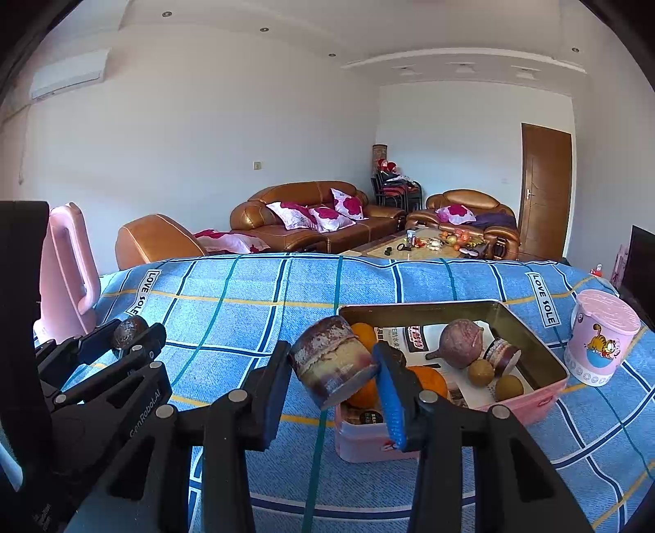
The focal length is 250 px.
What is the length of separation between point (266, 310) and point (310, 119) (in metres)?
3.315

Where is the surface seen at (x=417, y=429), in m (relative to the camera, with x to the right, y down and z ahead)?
(0.026, 0.044, 0.062)

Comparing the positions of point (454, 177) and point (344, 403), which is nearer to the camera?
point (344, 403)

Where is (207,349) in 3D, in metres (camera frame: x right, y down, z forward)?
(-0.141, 0.077, 0.259)

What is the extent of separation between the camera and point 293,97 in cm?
250.7

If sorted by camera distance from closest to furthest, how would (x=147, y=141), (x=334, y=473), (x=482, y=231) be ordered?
1. (x=334, y=473)
2. (x=147, y=141)
3. (x=482, y=231)

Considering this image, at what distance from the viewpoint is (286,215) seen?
219.9 centimetres

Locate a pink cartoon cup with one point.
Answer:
(600, 338)

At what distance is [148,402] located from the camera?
73mm

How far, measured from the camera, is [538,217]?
278.0 centimetres

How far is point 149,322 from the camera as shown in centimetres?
29.0

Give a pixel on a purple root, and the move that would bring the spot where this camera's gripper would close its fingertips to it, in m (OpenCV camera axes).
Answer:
(461, 342), offset (0.118, 0.019, 0.074)

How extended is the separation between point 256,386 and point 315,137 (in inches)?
136.48

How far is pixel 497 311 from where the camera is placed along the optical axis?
0.258 metres

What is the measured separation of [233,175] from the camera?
2269 mm

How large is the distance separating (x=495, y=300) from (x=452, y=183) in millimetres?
3998

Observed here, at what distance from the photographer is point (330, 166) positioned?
327.5cm

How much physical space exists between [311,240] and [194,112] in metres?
1.717

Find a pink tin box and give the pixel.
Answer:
(545, 400)

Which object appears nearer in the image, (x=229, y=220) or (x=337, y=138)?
(x=229, y=220)
